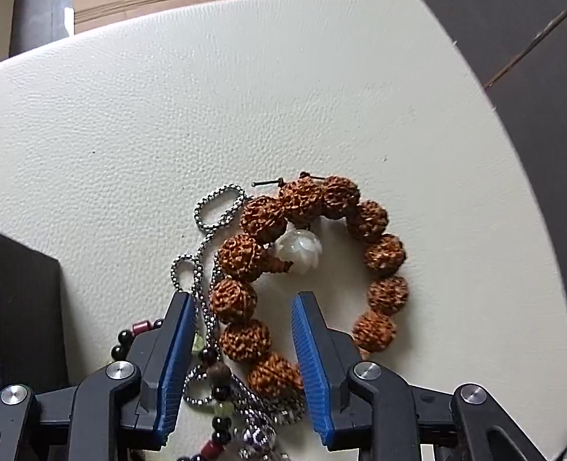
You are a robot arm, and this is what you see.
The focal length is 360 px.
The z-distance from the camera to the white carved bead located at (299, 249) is 14.6 cm.
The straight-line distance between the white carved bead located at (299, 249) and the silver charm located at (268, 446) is 8.6 cm.
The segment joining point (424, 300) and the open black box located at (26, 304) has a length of 17.2 cm.
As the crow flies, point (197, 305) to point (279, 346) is 3.9 cm.
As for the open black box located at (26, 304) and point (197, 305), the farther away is point (197, 305).
